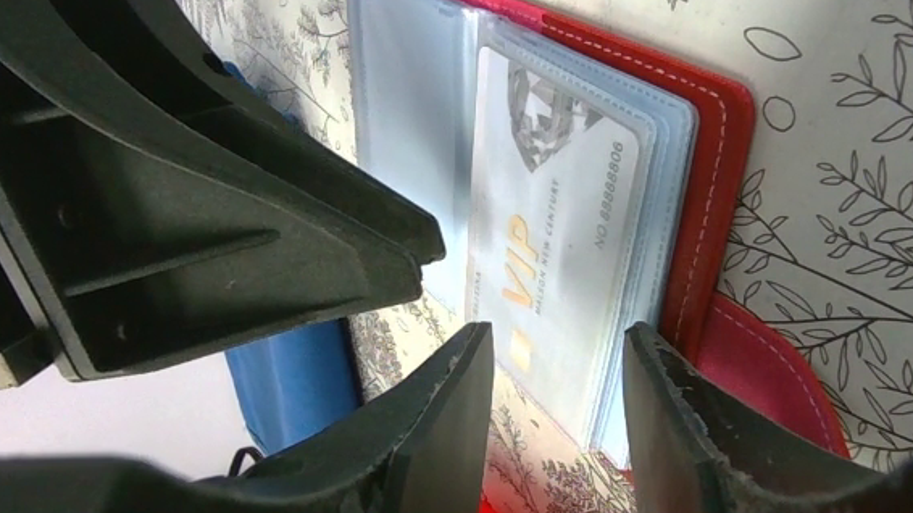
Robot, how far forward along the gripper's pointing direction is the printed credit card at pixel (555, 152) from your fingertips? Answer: About 32 mm
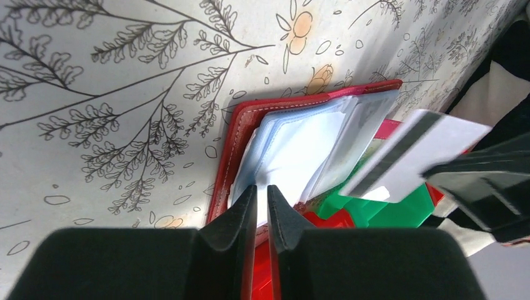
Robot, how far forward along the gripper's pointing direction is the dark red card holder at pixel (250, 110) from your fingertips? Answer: About 5 mm
